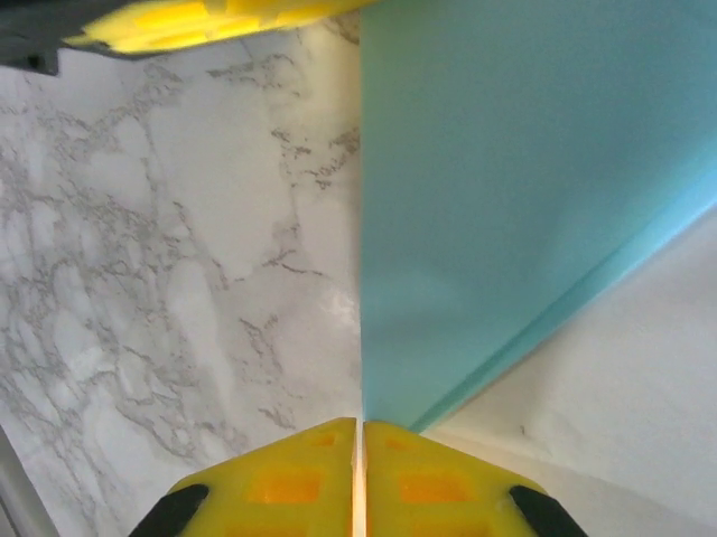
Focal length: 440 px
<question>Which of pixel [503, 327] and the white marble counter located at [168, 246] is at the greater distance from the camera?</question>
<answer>The white marble counter located at [168, 246] is further away.</answer>
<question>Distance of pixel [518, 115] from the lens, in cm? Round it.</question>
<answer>Somewhere near 7 cm.</answer>
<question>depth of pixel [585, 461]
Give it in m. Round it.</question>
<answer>Looks like 0.08 m.</answer>
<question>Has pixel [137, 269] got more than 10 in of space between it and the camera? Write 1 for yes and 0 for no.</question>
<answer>0</answer>
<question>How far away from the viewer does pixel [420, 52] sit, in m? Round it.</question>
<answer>About 0.08 m from the camera.</answer>
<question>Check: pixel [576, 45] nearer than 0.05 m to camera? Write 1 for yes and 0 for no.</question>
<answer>0</answer>
